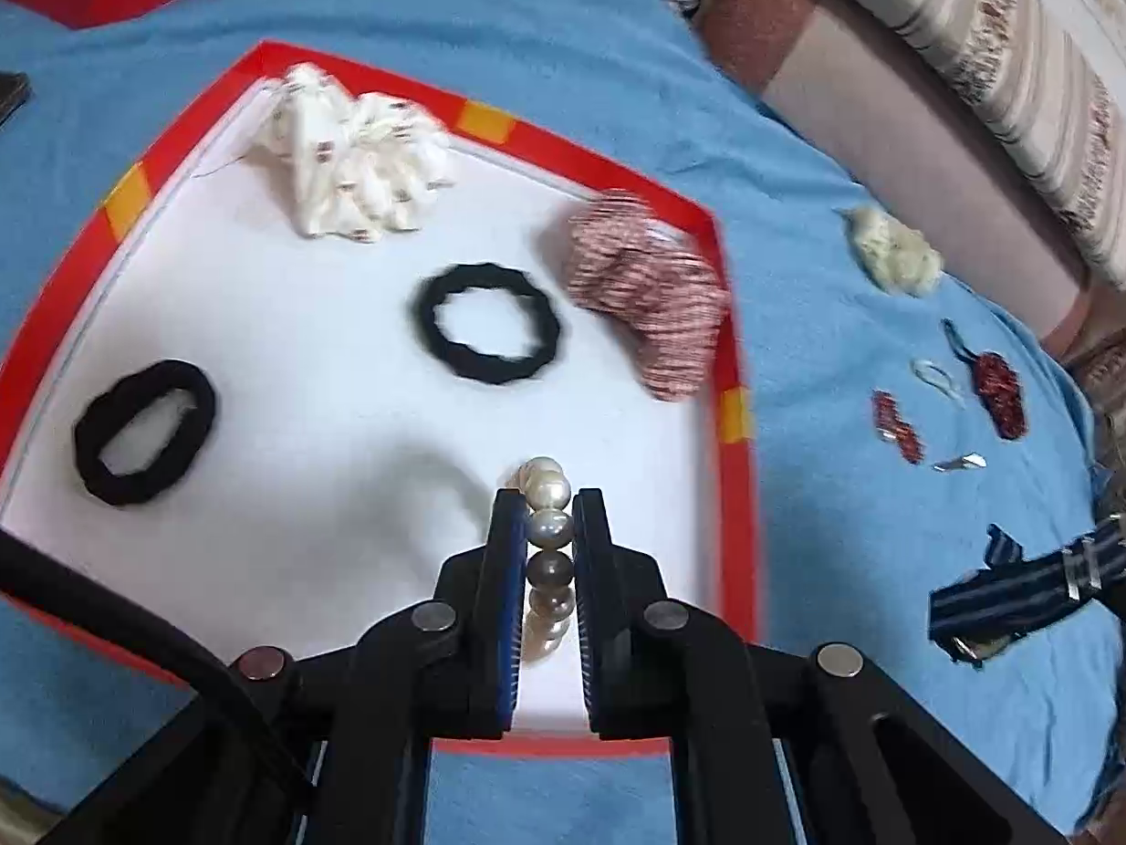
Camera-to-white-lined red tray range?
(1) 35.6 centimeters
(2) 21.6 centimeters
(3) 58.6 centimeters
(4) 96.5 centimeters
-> 2
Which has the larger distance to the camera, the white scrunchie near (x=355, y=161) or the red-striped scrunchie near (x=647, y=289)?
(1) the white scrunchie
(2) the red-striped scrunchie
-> 2
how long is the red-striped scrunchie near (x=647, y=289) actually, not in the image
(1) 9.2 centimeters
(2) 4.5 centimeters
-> 1
